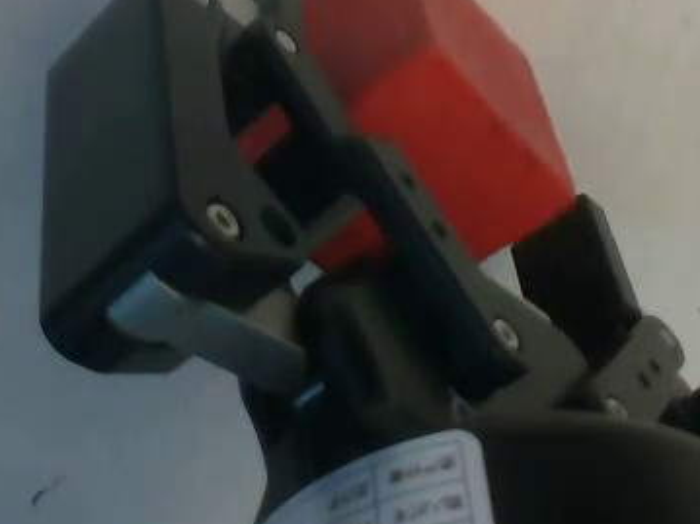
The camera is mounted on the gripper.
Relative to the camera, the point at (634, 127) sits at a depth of 28.9 cm.
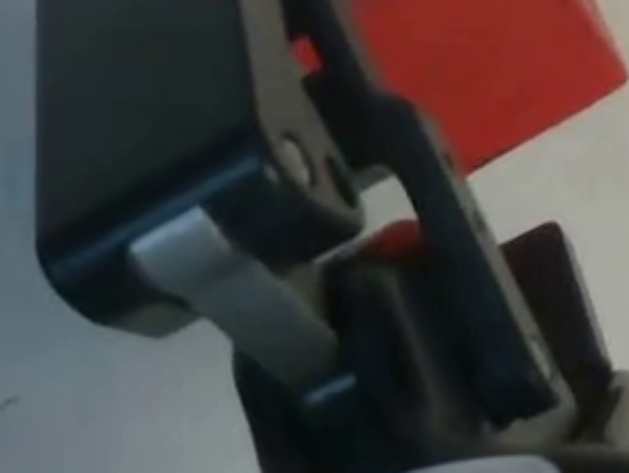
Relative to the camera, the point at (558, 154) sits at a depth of 34.9 cm.
